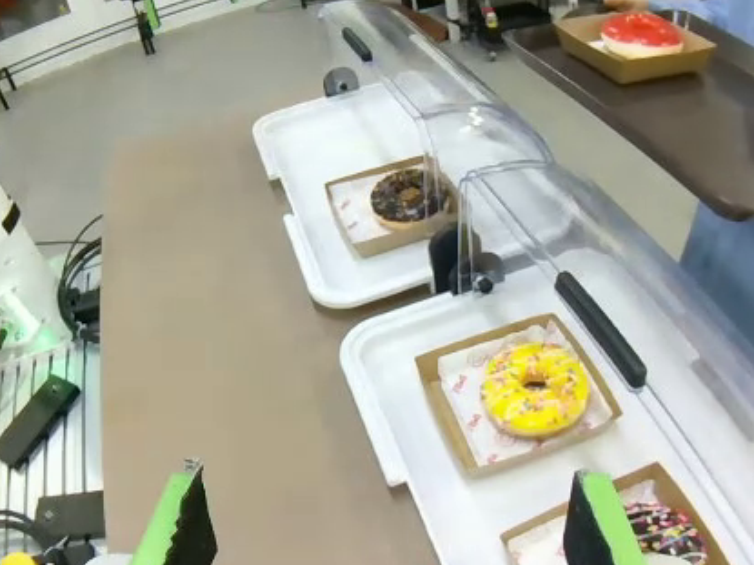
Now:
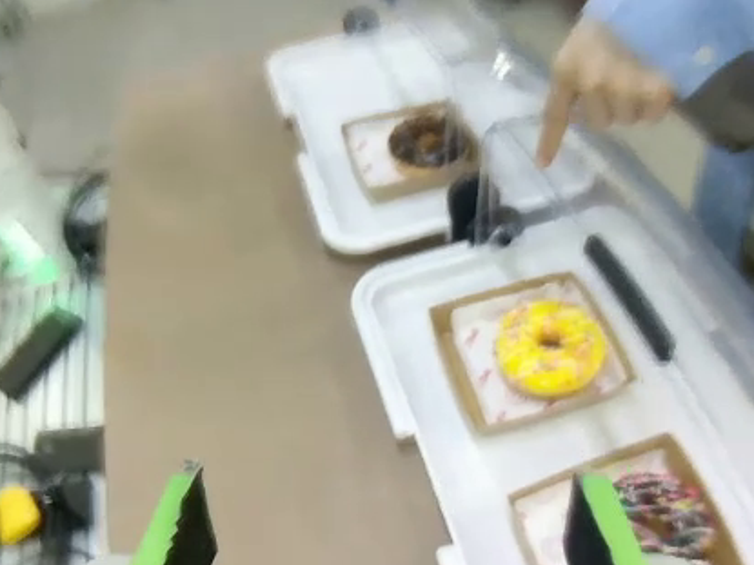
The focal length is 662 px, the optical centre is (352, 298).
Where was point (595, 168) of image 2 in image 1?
[570, 212]
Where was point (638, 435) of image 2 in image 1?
[627, 467]
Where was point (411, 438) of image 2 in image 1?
[403, 485]
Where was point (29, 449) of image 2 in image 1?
[31, 516]
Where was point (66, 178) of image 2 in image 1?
[59, 249]
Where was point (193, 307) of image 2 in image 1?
[186, 369]
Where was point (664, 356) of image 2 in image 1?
[638, 385]
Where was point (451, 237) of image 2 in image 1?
[434, 287]
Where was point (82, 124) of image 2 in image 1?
[75, 194]
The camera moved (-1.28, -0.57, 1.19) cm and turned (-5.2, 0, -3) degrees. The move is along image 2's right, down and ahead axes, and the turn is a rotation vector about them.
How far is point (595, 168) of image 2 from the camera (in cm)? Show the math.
Match in image 1: (570, 212)
Lens distortion: too large to triangulate
Depth ≈ 46.4 cm
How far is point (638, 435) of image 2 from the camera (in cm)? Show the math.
Match in image 1: (627, 467)
Lens distortion: too large to triangulate
Depth ≈ 49.9 cm
